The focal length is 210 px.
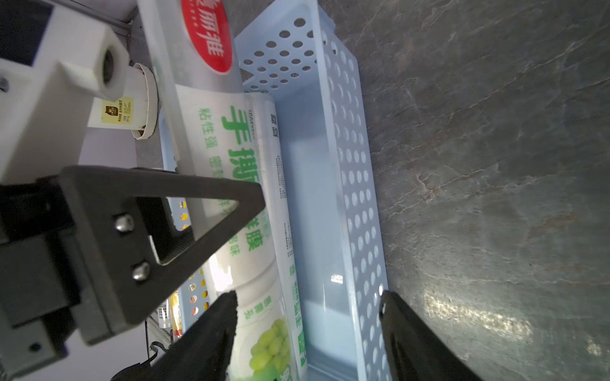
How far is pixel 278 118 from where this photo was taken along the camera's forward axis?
25.3cm

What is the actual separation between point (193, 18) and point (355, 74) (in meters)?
0.126

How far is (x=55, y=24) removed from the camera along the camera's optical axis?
82mm

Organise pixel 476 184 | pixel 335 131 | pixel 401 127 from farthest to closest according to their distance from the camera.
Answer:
pixel 401 127
pixel 476 184
pixel 335 131

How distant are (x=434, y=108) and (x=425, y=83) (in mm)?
20

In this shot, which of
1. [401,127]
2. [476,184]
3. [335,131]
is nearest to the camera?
[335,131]

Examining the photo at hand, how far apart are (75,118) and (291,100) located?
7.15 inches

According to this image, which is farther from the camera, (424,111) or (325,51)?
(424,111)

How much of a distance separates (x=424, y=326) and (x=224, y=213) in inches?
3.90

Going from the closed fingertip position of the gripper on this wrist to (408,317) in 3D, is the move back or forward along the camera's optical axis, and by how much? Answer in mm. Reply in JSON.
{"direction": "back", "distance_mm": 18}

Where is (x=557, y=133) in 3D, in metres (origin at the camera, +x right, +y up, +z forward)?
(0.151, 0.029, 0.128)

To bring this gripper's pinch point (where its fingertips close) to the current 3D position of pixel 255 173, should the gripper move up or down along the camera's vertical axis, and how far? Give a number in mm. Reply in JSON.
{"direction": "up", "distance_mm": 59}

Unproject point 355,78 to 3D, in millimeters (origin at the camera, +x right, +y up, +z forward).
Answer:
(43, 86, 183)

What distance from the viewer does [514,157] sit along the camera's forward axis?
0.457ft

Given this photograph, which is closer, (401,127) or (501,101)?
(501,101)

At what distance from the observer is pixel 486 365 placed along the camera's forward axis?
6.07 inches

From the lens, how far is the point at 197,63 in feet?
0.368

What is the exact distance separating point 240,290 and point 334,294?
0.129 meters

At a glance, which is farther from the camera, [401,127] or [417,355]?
[401,127]

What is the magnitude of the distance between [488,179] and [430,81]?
0.259ft

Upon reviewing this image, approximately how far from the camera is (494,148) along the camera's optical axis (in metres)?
0.145

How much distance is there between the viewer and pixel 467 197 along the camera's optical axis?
0.155 meters

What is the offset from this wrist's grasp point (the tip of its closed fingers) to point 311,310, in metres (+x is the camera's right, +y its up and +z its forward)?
(0.003, -0.080, 0.149)

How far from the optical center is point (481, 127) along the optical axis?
0.148m

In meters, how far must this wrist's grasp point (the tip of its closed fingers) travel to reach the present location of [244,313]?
0.055

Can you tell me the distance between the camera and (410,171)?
0.579 feet

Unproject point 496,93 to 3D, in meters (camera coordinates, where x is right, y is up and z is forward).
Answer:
(0.128, 0.058, 0.143)
